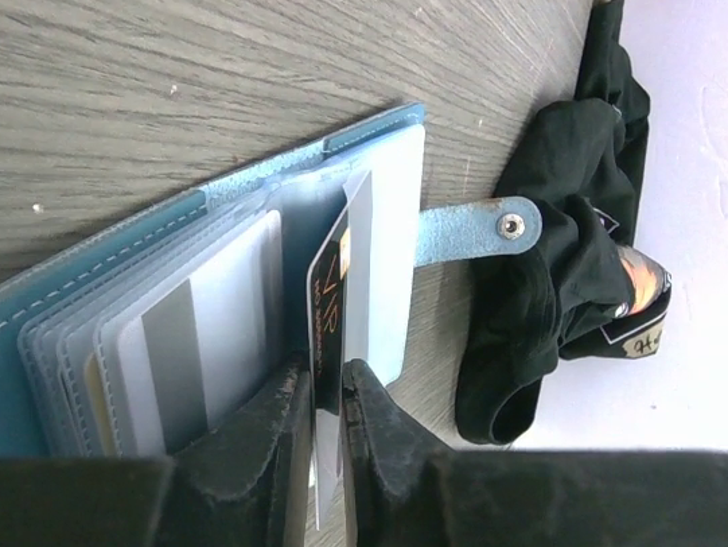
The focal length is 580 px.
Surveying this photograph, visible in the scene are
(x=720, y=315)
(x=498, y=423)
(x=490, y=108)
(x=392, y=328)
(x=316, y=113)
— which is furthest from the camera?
(x=720, y=315)

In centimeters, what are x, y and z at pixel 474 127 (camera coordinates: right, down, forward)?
(4.8, -6.4, 26.3)

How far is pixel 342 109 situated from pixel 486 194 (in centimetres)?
16.9

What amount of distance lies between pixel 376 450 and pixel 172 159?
0.204 ft

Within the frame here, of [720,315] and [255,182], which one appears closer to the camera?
[255,182]

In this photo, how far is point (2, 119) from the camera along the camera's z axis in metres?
0.075

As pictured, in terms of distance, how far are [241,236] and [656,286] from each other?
19.76 inches

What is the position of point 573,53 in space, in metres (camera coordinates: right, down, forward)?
(0.150, -0.158, 0.432)

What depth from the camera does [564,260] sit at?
30.3 cm

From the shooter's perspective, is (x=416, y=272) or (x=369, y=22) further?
(x=416, y=272)

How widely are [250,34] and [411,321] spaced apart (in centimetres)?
15.3

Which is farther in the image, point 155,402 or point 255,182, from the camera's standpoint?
point 255,182

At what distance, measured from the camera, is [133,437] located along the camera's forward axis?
0.088 meters

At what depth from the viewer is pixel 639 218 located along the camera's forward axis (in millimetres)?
614

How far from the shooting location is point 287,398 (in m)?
0.108

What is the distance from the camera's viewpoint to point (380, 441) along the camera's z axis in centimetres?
8.7

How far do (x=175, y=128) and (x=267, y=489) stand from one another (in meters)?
0.066

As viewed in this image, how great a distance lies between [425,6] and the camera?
0.186m

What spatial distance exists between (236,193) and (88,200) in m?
0.034

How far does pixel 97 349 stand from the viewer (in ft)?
0.257

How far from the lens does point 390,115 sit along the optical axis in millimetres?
171

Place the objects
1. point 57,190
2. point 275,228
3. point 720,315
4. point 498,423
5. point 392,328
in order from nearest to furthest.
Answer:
1. point 57,190
2. point 275,228
3. point 392,328
4. point 498,423
5. point 720,315

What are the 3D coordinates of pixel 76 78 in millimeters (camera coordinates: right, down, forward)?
(-42, -28, 83)
